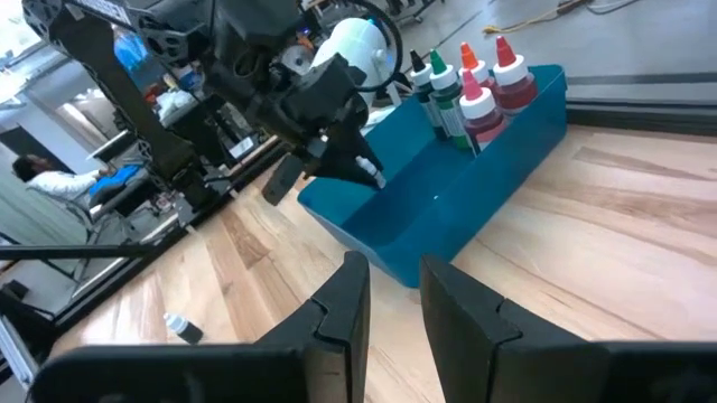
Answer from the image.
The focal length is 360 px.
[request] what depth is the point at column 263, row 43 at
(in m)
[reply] 0.300 m, roughly.
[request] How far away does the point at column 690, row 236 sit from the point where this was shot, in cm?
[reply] I'd say 23.3 cm.
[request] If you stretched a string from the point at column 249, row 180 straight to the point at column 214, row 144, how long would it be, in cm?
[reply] Close to 55.4 cm.
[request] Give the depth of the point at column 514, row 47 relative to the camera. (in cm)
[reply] That's 269.2 cm.
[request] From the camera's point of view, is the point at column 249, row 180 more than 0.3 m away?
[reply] yes
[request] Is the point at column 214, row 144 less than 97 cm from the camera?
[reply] no
